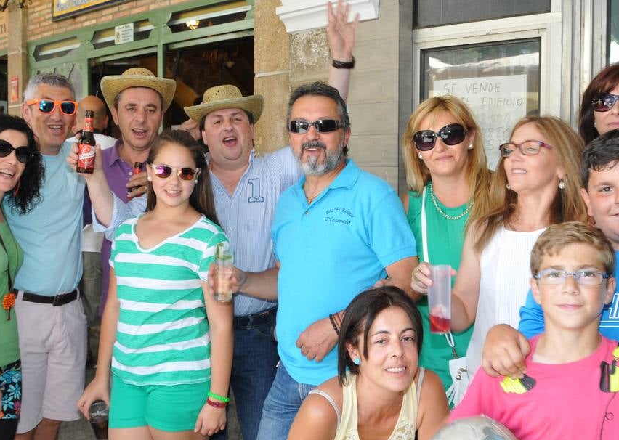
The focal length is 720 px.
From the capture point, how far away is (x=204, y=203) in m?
3.14

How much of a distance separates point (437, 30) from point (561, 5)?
3.31 ft

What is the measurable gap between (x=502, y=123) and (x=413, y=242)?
9.08ft

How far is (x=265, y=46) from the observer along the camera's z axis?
664cm

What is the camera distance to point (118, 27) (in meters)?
9.03

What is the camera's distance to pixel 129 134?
3.80m

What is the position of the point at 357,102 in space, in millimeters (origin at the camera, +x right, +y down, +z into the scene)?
(384, -935, 5700)

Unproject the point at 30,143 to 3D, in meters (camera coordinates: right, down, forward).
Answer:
(-1.16, -0.32, 3.00)

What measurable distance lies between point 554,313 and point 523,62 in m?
3.43

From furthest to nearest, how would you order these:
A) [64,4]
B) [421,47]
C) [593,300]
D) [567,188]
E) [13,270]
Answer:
[64,4] > [421,47] > [13,270] > [567,188] > [593,300]

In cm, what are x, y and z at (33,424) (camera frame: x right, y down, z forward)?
(-124, 92, 321)

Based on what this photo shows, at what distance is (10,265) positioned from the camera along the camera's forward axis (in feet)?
9.66

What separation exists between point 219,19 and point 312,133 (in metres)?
5.32

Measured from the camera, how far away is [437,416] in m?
2.33

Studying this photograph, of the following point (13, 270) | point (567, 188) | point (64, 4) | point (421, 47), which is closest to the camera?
point (567, 188)

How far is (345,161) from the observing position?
2.90m

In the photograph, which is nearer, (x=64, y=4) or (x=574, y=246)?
(x=574, y=246)

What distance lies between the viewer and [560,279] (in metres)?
1.93

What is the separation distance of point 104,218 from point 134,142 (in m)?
0.60

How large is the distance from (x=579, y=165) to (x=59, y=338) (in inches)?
93.2

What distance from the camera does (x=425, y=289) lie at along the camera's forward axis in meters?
2.41

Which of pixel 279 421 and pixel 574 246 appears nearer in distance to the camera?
pixel 574 246
